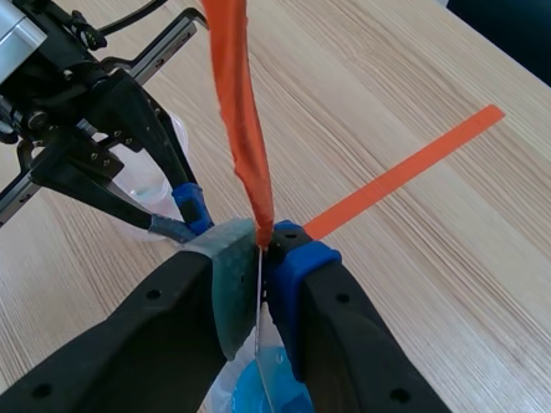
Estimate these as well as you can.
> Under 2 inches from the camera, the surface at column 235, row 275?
no
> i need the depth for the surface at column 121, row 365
roughly 2.8 inches
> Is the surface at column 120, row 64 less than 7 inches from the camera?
no
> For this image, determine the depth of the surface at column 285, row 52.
roughly 21.2 inches
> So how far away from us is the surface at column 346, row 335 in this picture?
roughly 3.0 inches
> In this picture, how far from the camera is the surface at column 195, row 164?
roughly 18.8 inches
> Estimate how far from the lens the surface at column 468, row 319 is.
roughly 14.9 inches
